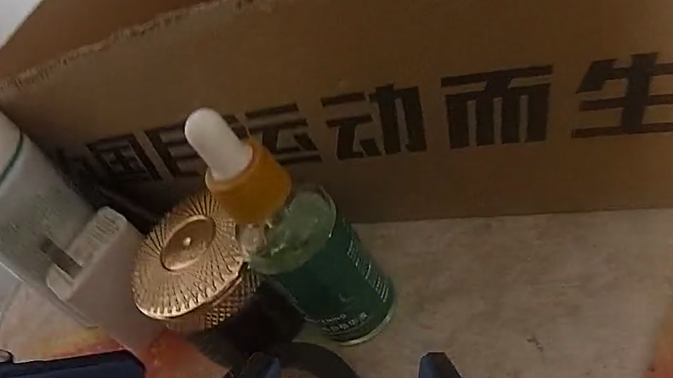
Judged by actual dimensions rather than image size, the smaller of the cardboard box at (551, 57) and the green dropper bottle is the green dropper bottle.
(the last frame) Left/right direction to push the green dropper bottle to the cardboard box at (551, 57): right.
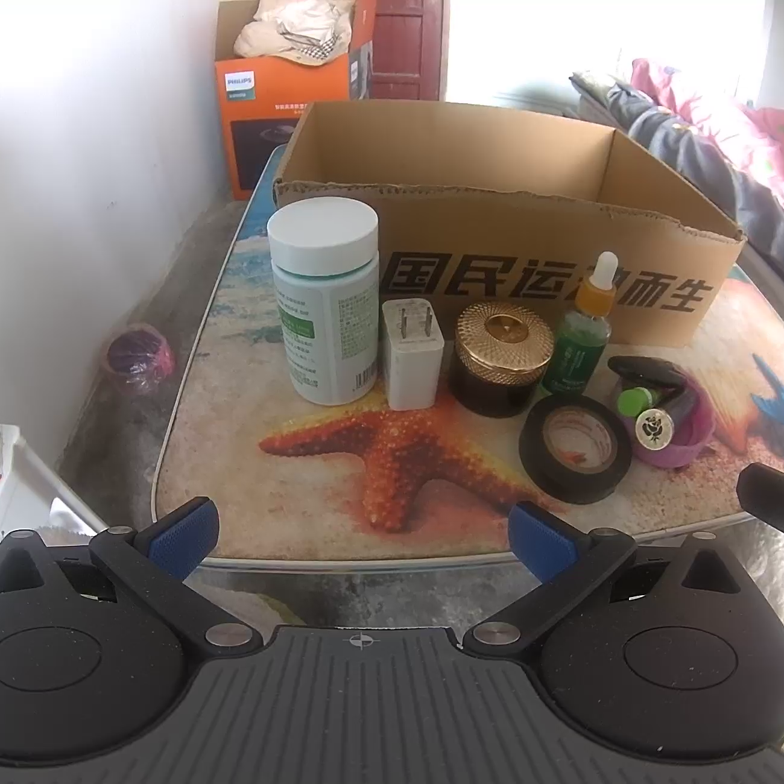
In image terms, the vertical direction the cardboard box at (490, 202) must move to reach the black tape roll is down.
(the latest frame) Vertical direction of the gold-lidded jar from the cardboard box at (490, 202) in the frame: down
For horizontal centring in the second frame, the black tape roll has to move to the left.
